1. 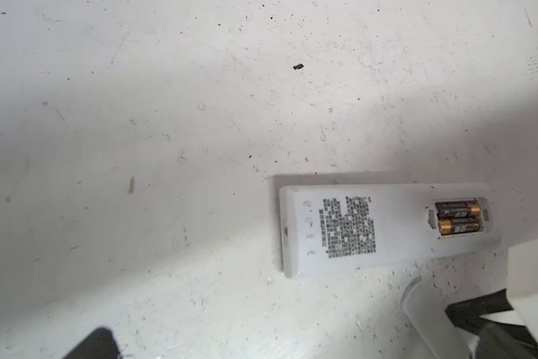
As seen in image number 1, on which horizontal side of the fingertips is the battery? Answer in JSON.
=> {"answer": "right"}
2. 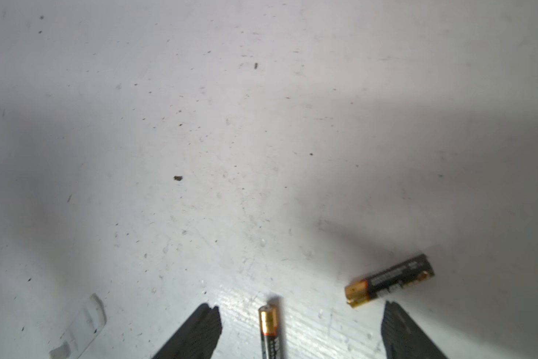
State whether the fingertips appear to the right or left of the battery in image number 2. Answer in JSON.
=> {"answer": "left"}
